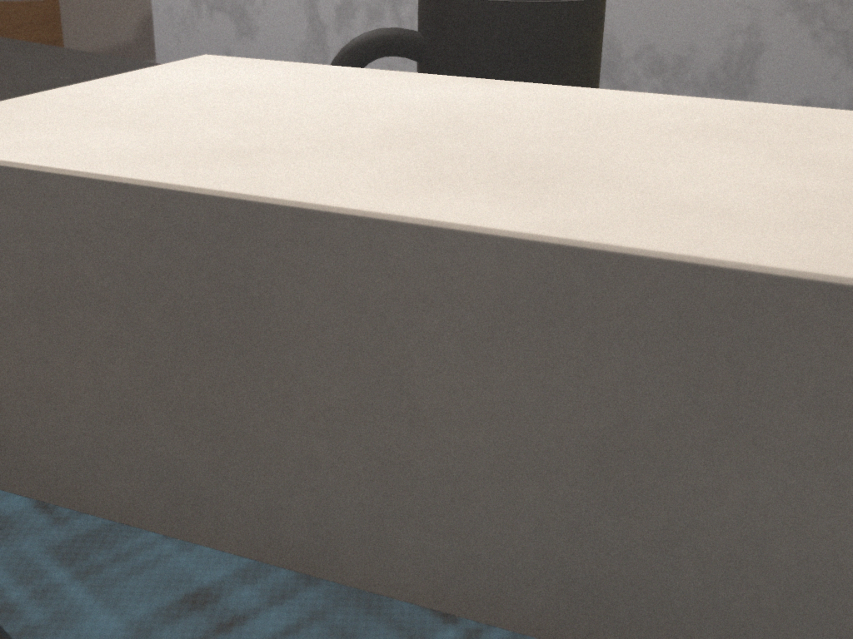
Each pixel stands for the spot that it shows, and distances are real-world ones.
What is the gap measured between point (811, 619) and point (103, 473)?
0.464ft

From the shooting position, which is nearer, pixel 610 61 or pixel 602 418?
pixel 602 418

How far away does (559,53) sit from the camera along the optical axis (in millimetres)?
342

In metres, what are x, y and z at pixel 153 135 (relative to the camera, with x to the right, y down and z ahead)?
(-0.059, -0.040, 0.224)

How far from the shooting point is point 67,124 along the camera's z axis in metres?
0.233

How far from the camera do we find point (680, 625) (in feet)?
0.587

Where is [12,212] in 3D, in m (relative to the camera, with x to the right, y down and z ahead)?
(-0.081, -0.021, 0.204)

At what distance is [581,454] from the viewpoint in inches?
6.88

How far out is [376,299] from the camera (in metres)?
0.179

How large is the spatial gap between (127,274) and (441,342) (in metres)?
0.065

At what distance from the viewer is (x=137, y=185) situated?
0.625ft

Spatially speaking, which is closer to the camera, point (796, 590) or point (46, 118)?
point (796, 590)

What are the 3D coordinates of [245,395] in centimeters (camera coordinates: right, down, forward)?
(-3.4, 1.4, 19.8)

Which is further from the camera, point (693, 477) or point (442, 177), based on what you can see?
point (442, 177)

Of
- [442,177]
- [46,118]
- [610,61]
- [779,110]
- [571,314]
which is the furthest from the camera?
[610,61]

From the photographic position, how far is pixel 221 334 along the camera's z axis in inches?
7.68

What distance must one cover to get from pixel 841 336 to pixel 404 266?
6.9 centimetres

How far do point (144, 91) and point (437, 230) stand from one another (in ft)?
0.437

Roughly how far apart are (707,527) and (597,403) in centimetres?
2.7

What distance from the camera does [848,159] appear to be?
0.710 feet

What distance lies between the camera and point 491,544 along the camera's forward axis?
0.188m

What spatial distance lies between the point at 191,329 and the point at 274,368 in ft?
0.061

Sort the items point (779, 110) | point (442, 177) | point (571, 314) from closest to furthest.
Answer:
point (571, 314) → point (442, 177) → point (779, 110)
